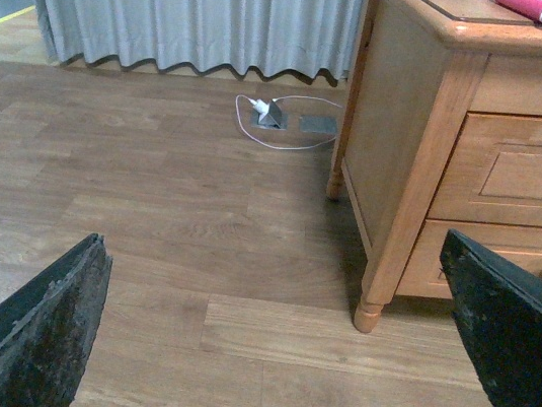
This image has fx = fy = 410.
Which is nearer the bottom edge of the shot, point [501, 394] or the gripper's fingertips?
point [501, 394]

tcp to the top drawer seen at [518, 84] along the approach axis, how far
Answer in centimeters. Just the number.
31.6

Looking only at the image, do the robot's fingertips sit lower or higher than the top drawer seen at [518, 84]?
lower

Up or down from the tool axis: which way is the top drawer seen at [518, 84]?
down

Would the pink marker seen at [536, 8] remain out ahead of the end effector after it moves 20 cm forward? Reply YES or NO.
YES

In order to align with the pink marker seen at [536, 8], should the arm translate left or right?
right

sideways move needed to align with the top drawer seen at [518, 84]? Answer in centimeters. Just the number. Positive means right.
+28.3

